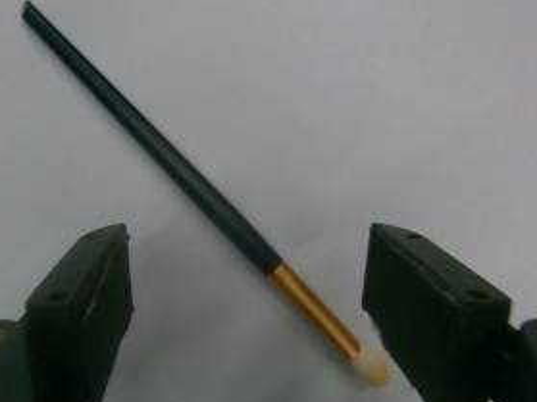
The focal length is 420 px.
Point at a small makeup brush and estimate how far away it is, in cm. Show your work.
Pixel: (368, 362)
Endpoints: (24, 18), (386, 380)
Size in the image = √((386 − 24)² + (380 − 18)²) = 512 px
Real size ≈ 15.8 cm
Depth = focal length × real size ÷ size in the image = 420 × 15.8 ÷ 512 = 13.0 cm
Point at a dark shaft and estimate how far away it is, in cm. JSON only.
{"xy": [203, 193], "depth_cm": 12.6}
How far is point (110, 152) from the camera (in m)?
0.127
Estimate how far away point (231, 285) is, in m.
0.129
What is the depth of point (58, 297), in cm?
6.7
